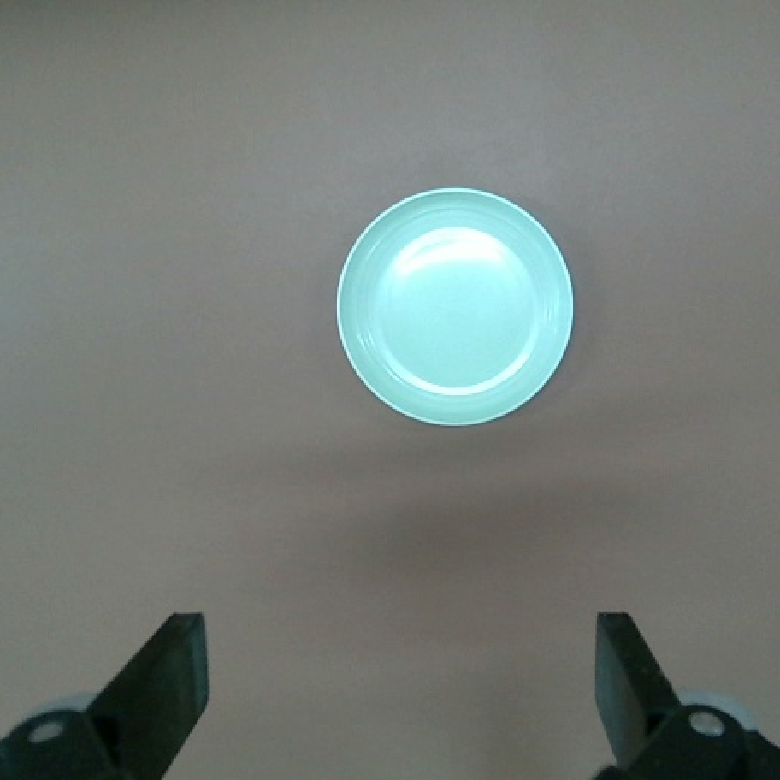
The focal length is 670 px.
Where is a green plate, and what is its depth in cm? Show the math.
Pixel: (457, 288)
Endpoints: (455, 189), (455, 425)
Size in pixels = 425 - 189 = 236 px
True size ≈ 19.7 cm
Depth = focal length * true size / size in pixels = 670 * 19.7 / 236 = 55.9 cm
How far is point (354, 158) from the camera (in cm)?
56.3
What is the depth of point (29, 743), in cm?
10.1
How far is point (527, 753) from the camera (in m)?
0.633
